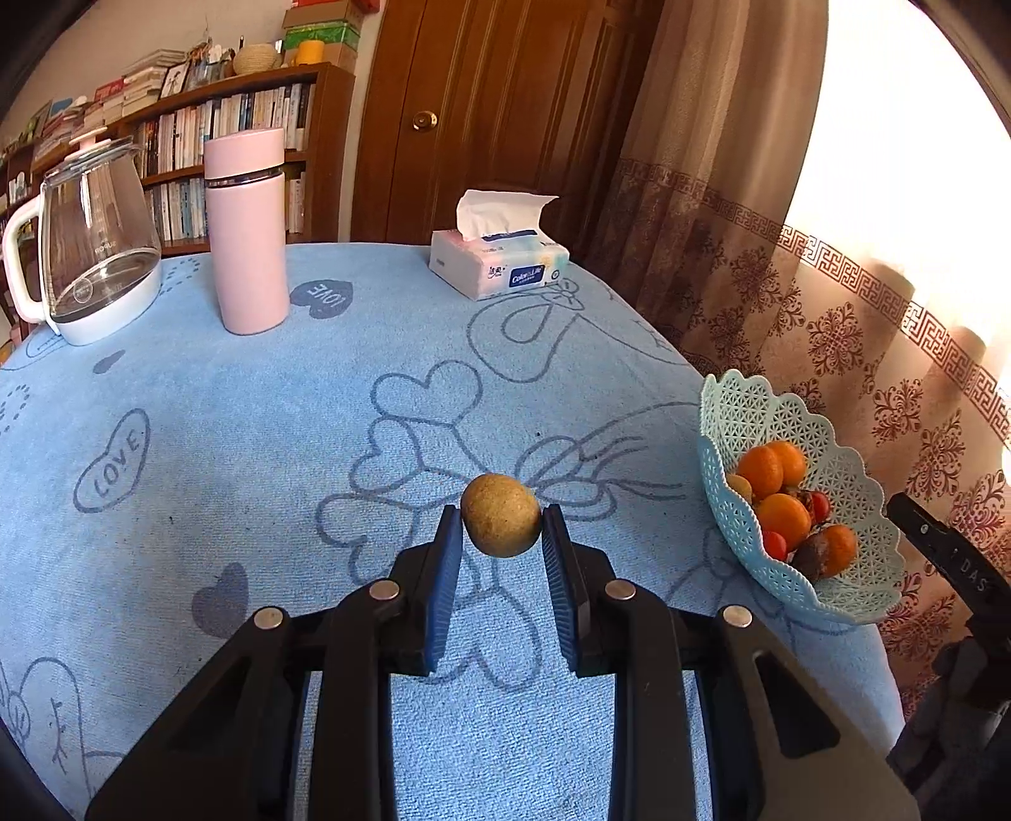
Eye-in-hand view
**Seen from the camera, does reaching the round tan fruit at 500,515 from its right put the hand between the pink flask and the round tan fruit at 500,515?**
no

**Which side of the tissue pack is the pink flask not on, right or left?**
right

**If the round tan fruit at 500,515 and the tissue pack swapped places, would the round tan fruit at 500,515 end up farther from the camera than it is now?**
yes

